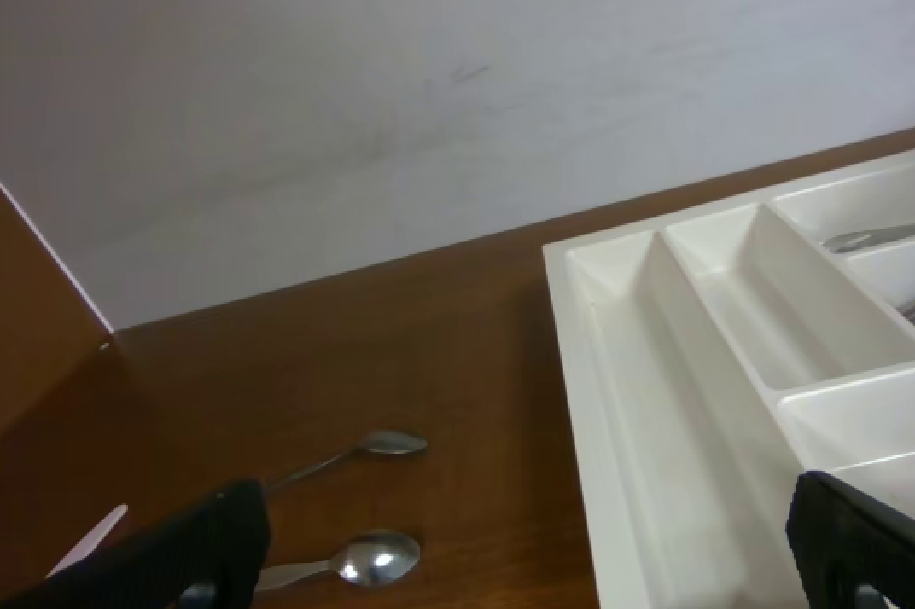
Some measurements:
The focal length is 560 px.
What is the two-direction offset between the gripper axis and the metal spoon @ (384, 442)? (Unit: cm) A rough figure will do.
It's 10 centimetres left and 17 centimetres down.
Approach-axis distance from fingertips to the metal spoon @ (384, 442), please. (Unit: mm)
That'd be 215 millimetres.
